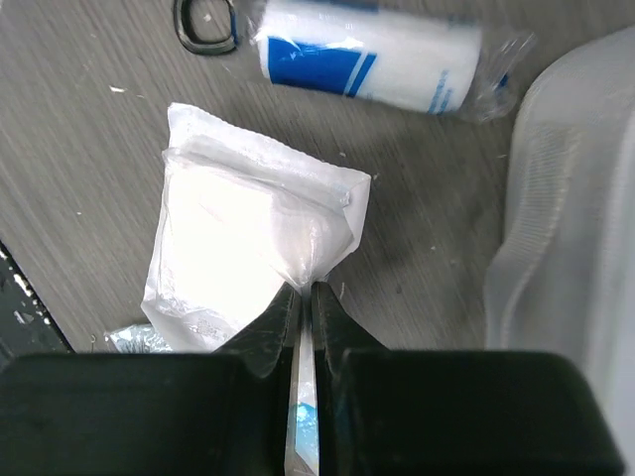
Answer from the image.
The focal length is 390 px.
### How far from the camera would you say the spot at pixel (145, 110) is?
~19.1 centimetres

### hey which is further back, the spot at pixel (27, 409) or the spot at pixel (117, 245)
the spot at pixel (117, 245)

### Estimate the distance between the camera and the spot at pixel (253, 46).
~14.7 centimetres

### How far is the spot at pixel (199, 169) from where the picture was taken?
~14.9 centimetres

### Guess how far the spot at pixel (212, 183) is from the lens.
~14.9 centimetres

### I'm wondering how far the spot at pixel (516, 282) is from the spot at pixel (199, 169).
~12.1 centimetres

